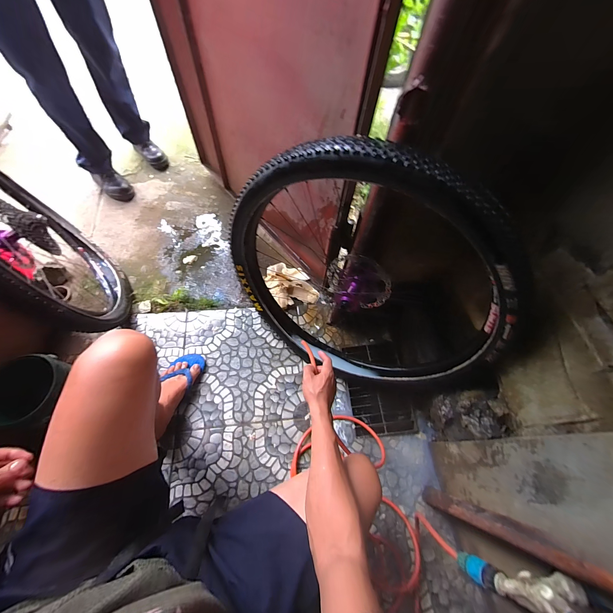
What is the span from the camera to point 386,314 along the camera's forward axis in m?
0.97

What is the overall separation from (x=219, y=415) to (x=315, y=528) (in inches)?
18.86

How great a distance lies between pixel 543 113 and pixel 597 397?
20.73 inches

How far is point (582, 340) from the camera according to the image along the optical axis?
46.2 cm

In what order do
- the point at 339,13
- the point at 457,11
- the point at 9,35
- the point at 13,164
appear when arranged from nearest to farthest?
1. the point at 457,11
2. the point at 339,13
3. the point at 9,35
4. the point at 13,164

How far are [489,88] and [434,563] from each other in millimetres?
1144

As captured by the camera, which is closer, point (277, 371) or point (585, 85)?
point (585, 85)

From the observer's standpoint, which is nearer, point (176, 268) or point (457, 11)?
point (457, 11)

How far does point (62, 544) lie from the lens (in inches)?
13.72

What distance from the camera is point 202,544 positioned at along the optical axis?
1.485 feet

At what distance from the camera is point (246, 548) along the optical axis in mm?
459

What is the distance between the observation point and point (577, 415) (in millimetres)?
472

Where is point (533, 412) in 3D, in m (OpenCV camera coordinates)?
(0.462, 0.216, 0.540)

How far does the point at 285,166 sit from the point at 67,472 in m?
0.57

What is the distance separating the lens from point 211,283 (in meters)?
1.07

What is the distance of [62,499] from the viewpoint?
1.181ft

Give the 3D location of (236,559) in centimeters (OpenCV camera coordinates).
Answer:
(-11.7, 42.6, 44.5)

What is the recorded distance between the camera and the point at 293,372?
2.943 feet

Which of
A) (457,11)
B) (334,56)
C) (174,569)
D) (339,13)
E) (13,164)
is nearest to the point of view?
(457,11)

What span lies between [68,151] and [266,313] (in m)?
1.74

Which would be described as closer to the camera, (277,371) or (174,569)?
(174,569)

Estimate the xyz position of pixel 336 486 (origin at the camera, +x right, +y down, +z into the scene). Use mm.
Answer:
(52, 316, 464)

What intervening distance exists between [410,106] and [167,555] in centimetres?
75.6
